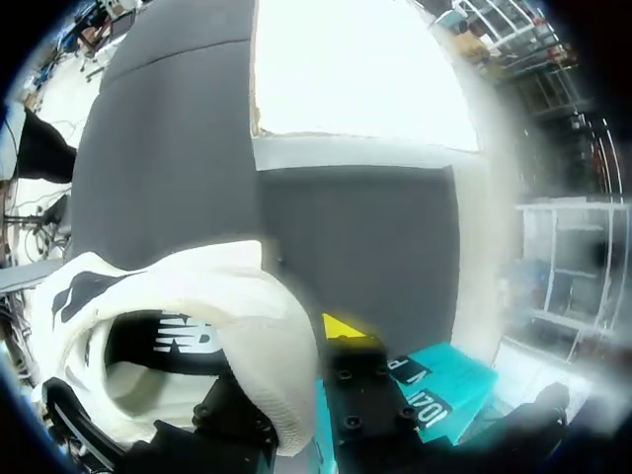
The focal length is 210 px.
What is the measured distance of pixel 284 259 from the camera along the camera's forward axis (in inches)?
10.09

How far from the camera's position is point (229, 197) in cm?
23.9

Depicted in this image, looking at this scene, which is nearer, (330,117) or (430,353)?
(330,117)

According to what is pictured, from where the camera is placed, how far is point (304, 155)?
20.7 centimetres

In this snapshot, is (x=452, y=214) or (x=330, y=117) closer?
(x=330, y=117)

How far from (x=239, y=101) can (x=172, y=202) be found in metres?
0.164

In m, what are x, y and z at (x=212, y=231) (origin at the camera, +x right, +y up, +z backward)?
(-0.119, 0.008, -0.237)

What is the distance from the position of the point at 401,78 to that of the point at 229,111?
0.730 ft

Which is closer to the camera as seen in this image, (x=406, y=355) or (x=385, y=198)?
(x=385, y=198)

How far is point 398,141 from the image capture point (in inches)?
6.88

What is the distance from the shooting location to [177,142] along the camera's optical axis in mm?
219

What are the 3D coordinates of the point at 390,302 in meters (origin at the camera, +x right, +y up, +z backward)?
(0.123, -0.098, -0.289)

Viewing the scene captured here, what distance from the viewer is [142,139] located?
20.6 cm

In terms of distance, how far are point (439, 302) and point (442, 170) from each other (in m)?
0.236

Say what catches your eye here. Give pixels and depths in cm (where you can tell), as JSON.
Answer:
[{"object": "teal box", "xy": [435, 395], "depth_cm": 18.3}, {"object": "shoe", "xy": [188, 306]}]

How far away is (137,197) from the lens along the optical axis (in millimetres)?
212

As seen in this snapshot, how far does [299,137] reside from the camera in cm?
15.7

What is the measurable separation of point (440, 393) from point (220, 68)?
0.571 m
